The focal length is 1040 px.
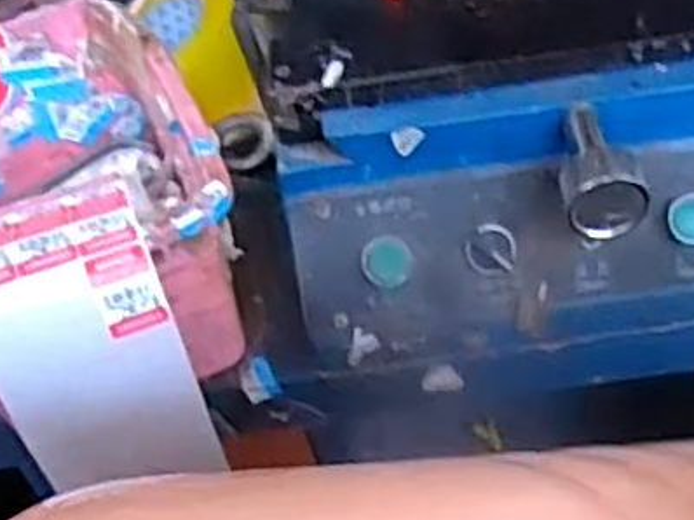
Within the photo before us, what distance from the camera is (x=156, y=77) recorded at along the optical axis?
59.0cm

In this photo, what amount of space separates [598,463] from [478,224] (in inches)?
9.93

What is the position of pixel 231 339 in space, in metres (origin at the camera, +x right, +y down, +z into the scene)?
(-0.065, 0.046, 0.603)

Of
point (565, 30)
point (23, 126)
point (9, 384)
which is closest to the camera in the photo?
point (9, 384)

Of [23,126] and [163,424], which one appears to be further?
[23,126]

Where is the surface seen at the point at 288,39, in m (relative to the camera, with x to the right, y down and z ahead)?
(-0.030, -0.119, 0.576)

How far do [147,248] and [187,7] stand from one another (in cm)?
28.2

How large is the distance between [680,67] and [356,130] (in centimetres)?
17.5

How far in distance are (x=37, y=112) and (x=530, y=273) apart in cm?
31.6

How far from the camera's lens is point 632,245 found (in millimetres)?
574

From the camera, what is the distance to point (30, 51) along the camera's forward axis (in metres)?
0.639

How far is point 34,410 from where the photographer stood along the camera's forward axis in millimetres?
510

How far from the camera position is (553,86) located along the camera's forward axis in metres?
0.545

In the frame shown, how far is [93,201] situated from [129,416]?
0.110 metres

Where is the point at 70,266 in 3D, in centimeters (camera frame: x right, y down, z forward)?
(-12.8, 0.3, 50.3)

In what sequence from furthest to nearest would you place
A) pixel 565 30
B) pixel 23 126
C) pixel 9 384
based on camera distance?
pixel 23 126, pixel 565 30, pixel 9 384

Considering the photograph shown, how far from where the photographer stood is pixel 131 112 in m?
0.684

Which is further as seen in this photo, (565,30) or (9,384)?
(565,30)

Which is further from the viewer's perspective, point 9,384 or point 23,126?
point 23,126

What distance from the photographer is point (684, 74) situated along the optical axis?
544 mm

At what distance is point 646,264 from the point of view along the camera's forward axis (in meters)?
0.576

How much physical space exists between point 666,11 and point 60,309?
34.6 cm

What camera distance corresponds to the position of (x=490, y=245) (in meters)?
0.567
